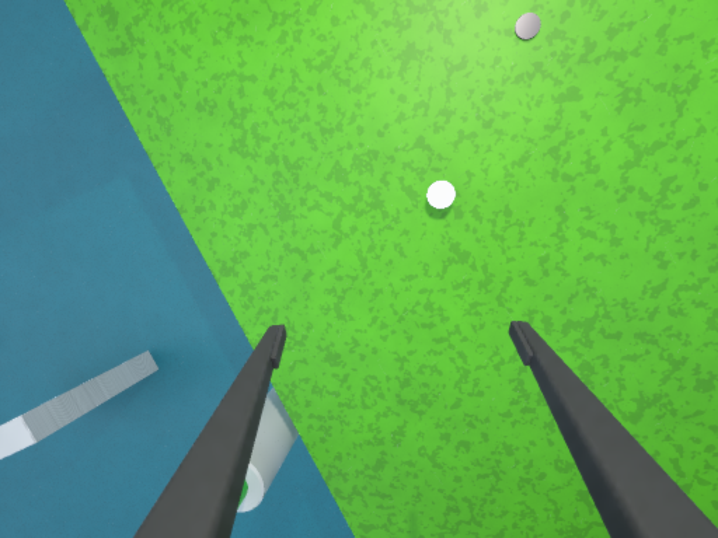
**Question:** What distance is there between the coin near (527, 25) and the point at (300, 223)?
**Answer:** Roughly 306 mm

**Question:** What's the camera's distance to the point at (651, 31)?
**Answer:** Roughly 317 mm

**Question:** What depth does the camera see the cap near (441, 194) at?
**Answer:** Roughly 361 mm

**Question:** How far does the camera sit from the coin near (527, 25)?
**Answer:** Roughly 333 mm

